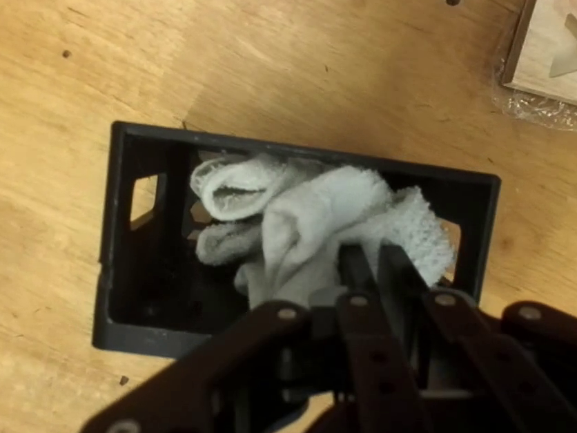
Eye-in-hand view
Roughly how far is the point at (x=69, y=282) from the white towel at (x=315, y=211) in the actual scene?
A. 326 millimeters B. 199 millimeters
B
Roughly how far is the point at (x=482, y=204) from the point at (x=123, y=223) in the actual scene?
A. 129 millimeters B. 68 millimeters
A
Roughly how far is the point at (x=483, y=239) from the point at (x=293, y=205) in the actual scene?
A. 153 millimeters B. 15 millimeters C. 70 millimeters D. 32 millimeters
C
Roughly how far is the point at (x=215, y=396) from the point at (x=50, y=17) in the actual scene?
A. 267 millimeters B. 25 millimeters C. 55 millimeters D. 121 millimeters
A
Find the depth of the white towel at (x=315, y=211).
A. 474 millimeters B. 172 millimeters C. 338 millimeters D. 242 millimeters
B
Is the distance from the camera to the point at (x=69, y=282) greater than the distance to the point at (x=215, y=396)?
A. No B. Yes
B
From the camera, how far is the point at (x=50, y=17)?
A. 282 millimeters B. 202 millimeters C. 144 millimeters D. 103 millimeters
A
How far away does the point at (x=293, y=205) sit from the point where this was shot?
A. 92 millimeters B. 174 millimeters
B
